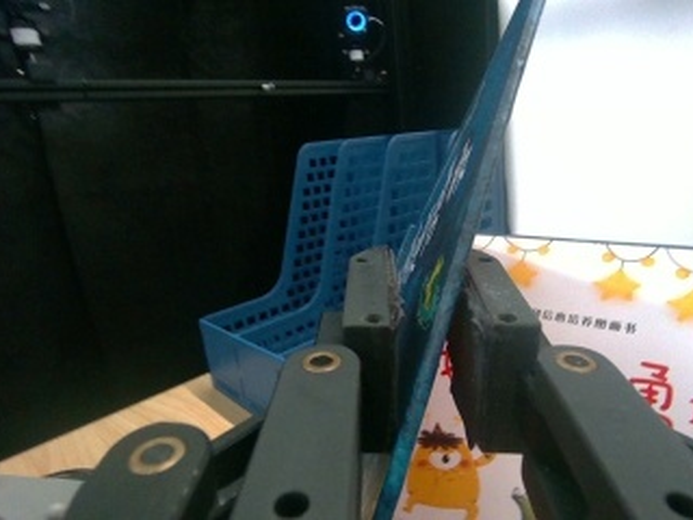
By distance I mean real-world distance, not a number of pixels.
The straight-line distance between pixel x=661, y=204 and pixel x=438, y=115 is 0.81 m.
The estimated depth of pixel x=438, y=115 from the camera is 1.53 m.
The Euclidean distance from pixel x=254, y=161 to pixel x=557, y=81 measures 1.09 m.
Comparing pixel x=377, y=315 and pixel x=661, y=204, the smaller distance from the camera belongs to pixel x=377, y=315.
